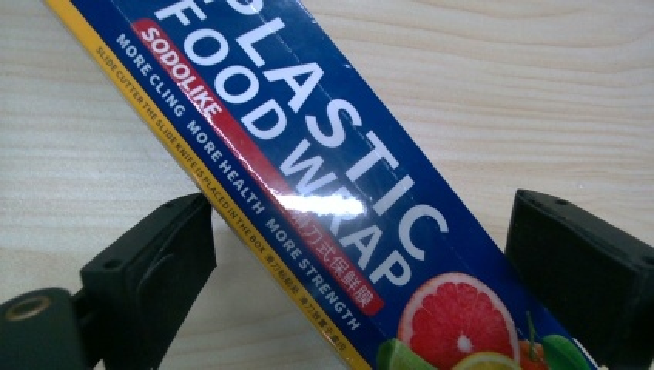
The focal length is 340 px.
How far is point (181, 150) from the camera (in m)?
0.076
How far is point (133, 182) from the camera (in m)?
0.121
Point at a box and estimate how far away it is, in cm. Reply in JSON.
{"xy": [306, 164], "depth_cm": 7.8}
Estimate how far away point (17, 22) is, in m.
0.121
